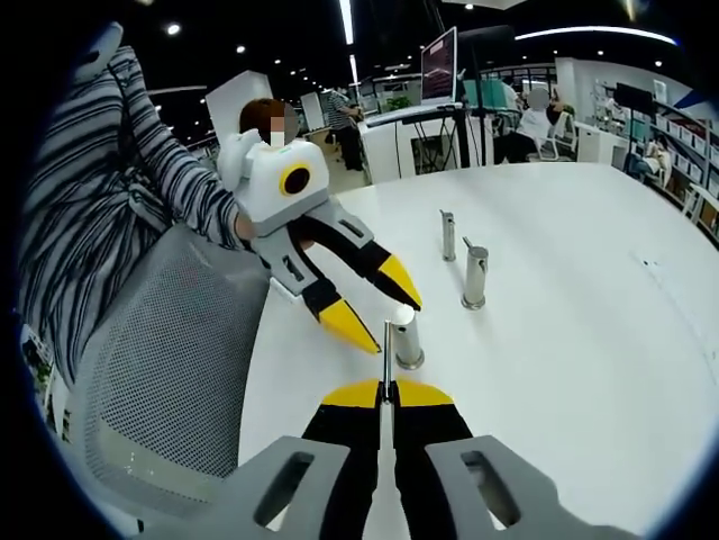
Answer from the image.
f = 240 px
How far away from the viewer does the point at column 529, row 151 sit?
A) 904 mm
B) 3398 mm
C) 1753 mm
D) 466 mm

C

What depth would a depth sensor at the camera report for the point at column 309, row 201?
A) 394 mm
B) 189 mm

B

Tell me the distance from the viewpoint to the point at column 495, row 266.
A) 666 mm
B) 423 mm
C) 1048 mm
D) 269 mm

D

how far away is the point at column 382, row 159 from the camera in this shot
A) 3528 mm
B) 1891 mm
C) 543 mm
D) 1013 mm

B

